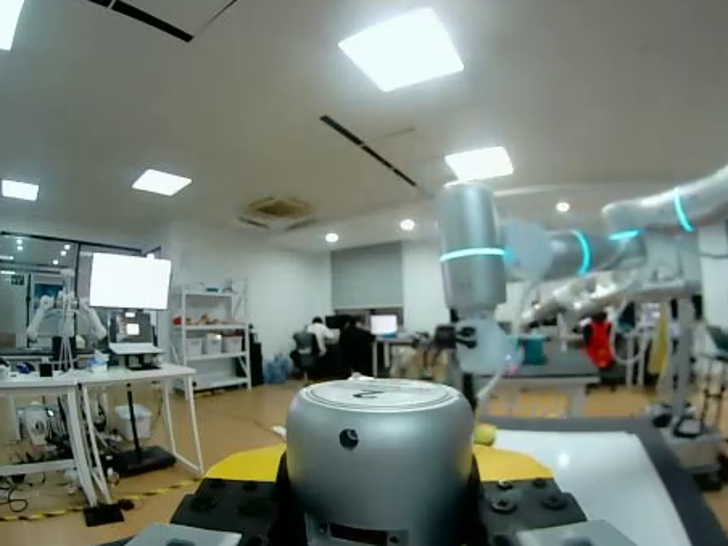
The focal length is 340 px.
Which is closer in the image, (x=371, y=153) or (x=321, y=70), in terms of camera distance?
(x=321, y=70)

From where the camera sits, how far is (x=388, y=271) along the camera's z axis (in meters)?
5.62

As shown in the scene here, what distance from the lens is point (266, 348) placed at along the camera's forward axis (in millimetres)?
5379

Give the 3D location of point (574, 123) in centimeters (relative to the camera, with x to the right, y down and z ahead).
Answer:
(176.9, -134.1, 233.2)

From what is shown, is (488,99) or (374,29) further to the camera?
(488,99)

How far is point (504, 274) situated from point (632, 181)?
4.14m

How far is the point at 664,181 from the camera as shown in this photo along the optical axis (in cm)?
287.9

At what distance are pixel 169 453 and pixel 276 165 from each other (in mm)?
2818

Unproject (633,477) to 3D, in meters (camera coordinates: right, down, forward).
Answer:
(0.431, 0.320, 0.342)

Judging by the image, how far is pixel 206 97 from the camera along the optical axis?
2124 millimetres

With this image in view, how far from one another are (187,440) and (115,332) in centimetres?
121.6

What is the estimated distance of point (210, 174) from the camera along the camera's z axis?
338.1cm

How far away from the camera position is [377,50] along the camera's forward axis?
171.7 cm

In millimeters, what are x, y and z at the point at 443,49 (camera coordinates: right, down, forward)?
(445, -1348, 1678)

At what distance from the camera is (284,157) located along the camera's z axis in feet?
10.44

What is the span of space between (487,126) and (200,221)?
13.826 ft

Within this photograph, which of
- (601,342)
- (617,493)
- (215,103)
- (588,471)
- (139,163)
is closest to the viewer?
(617,493)

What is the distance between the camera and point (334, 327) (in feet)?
18.95

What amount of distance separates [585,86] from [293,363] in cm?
523.2

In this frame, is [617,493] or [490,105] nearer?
[617,493]

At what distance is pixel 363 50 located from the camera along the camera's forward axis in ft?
5.61

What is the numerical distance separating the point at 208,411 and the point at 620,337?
5506mm

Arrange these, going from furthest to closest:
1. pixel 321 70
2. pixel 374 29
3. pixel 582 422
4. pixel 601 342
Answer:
pixel 601 342
pixel 321 70
pixel 374 29
pixel 582 422
